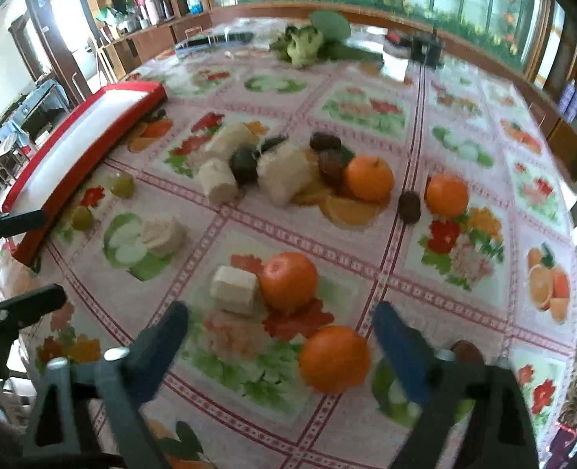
Prompt: The spot at pixel column 306, row 183 is how far from the camera (inches)?
Response: 6.6

Prompt: Compute the depth of the spot at pixel column 298, row 229 in camera coordinates. I need it in inches.
Response: 6.5

Prompt: please estimate depth for the spot at pixel column 257, row 139
I need it in inches.
Response: 8.3

